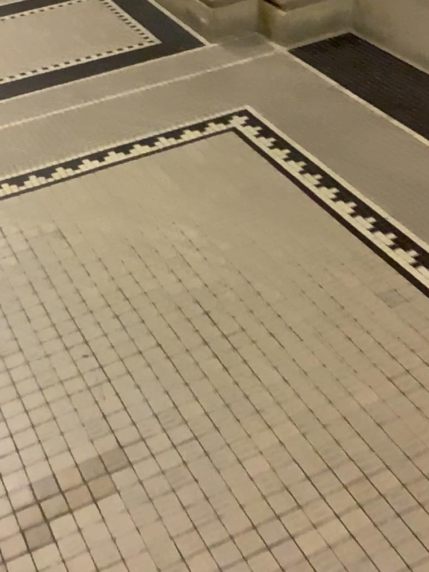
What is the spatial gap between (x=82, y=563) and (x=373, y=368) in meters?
0.68

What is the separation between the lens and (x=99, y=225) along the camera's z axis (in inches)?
89.0

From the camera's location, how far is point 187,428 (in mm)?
1704

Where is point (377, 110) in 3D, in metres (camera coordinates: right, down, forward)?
(0.48, -0.51, 2.65)

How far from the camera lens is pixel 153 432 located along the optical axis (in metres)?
1.70

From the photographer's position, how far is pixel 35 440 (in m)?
1.69

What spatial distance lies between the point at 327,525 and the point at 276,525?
8 centimetres

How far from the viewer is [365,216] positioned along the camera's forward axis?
7.27 ft

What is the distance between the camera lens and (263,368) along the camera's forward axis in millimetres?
1822

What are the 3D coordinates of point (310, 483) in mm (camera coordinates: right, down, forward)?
(164, 338, 1591)

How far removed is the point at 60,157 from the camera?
8.34 feet

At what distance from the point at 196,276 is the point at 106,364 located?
34 cm

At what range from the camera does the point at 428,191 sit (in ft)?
7.52

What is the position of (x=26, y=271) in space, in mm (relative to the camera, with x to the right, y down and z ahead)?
(-444, -34, 2119)

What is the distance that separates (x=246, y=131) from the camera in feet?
8.50
